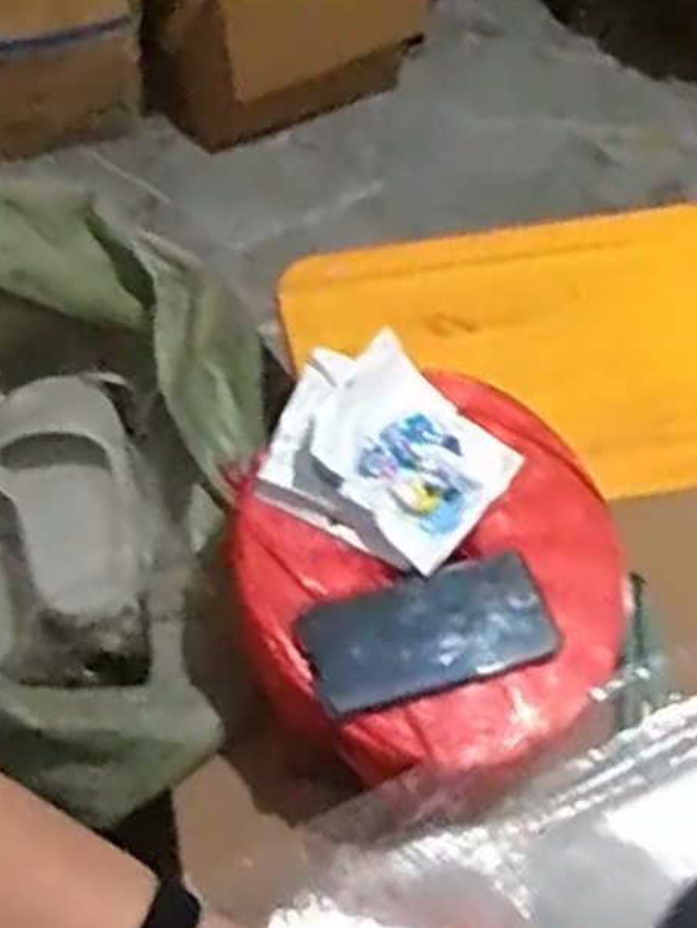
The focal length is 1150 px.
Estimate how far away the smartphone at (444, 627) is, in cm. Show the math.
Opposite edges: (308, 667), (544, 598)
Actual size parallel to the image plane ≈ 16.1 cm
Size in pixels = sqrt((544 - 308)^2 + (667 - 598)^2) = 246 px
Depth = focal length * actual size / size in pixels = 1150 * 16.1 / 246 = 75.3 cm
